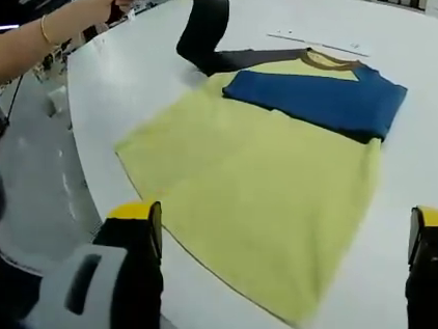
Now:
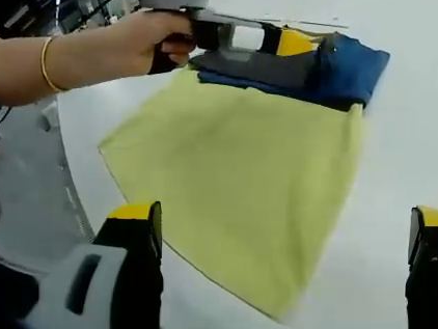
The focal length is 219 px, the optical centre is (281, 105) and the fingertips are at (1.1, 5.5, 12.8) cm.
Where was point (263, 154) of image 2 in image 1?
[286, 177]
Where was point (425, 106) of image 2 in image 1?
[435, 143]
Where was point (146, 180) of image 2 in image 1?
[164, 186]
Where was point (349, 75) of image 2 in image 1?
[369, 108]
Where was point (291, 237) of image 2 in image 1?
[308, 252]
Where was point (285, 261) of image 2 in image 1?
[302, 274]
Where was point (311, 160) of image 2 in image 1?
[332, 187]
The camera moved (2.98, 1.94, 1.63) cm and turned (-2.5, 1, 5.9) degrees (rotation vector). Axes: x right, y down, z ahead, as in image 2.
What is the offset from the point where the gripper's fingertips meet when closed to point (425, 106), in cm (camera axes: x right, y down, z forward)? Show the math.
In image 1: (435, 143)
Lens distortion: too large to triangulate
Depth ~ 24.5 cm
Right of the camera ~ 18.9 cm
Down from the camera ~ 0.1 cm
From the fingertips = (right, down, depth) - fingertips = (18.9, 0.1, 24.5) - (1.1, 5.5, 12.8) = (17.8, -5.4, 11.7) cm
Would closing now pinch that exact spot? no
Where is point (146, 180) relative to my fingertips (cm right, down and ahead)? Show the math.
In image 1: (164, 186)
Lens distortion: too large to triangulate
Depth ~ 22.0 cm
Right of the camera ~ -16.5 cm
Down from the camera ~ 9.1 cm
From the fingertips = (right, down, depth) - fingertips = (-16.5, 9.1, 22.0) - (1.1, 5.5, 12.8) = (-17.6, 3.6, 9.2) cm
Would closing now pinch that exact spot? no
